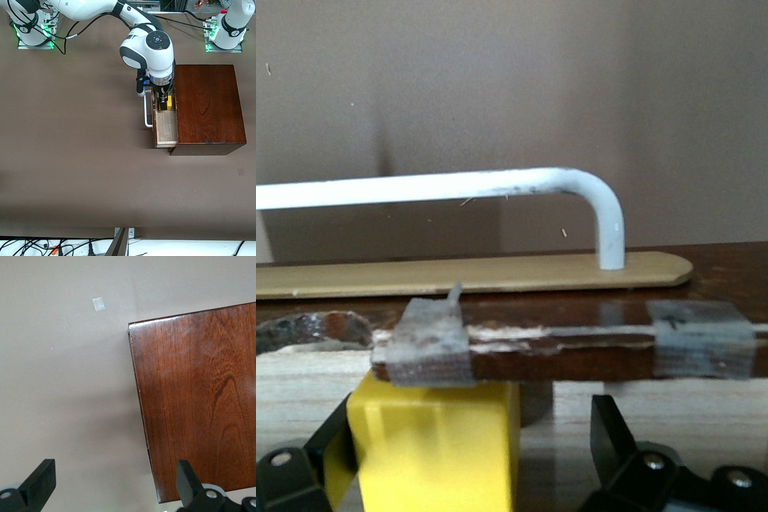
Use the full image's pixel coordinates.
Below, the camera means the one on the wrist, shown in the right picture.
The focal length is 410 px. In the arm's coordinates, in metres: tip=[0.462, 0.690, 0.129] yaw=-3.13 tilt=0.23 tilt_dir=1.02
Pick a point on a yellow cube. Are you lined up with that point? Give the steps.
Yellow cube: pixel (435, 448)
Spot straight below the gripper: (483, 408)
Error right in the image ≈ -0.009 m
Error up in the image ≈ 0.012 m (as if seen from straight overhead; perspective puts the point's pixel below the landing spot)
Image right, in the arm's axes = (cos(yaw), sin(yaw)) = (cos(-3.13), sin(-3.13)) = (-1.000, -0.012)
Image up, in the arm's axes = (-sin(yaw), cos(yaw)) = (0.012, -1.000)
Move = error right × image right + error up × image up = -0.009 × (-1.000, -0.012) + 0.012 × (0.012, -1.000) = (0.009, -0.012) m
Target = tip + move = (0.462, 0.690) + (0.009, -0.012) = (0.471, 0.678) m
Length of the move = √(0.009² + (-0.012)²) = 0.015 m
Lined up (within 0.02 m)? 0.015 < 0.02, so yes
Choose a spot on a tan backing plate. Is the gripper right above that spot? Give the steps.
Tan backing plate: pixel (435, 275)
Spot straight below the gripper: (483, 408)
Error right in the image ≈ -0.010 m
Error up in the image ≈ 0.063 m
Image right, in the arm's axes = (cos(yaw), sin(yaw)) = (cos(-3.13), sin(-3.13)) = (-1.000, -0.012)
Image up, in the arm's axes = (-sin(yaw), cos(yaw)) = (0.012, -1.000)
Move = error right × image right + error up × image up = -0.010 × (-1.000, -0.012) + 0.063 × (0.012, -1.000) = (0.011, -0.063) m
Target = tip + move = (0.462, 0.690) + (0.011, -0.063) = (0.473, 0.627) m
Length of the move = √(0.011² + (-0.063)²) = 0.064 m
Lined up (within 0.02 m)? 0.064 ≥ 0.02, so no
